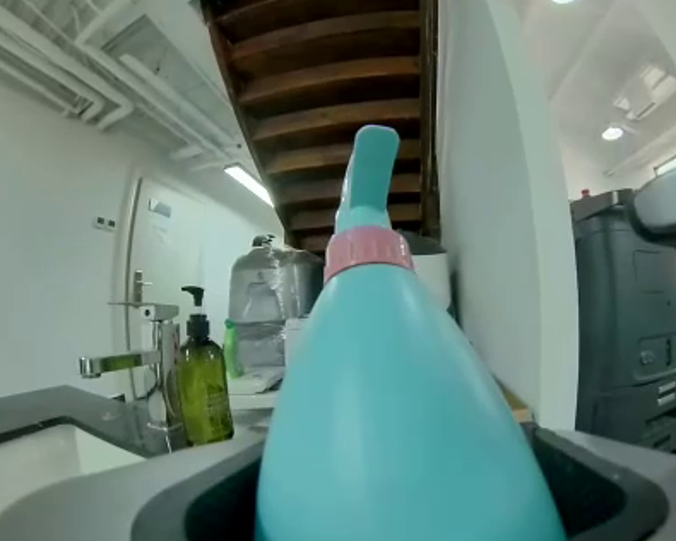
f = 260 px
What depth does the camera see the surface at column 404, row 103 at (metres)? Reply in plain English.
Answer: Roughly 1.57 m from the viewpoint.
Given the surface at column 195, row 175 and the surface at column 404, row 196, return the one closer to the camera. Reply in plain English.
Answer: Pretty sure it's the surface at column 404, row 196.
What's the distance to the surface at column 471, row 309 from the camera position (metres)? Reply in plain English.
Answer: About 1.07 m from the camera.
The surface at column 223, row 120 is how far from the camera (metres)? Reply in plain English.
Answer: About 2.44 m from the camera.
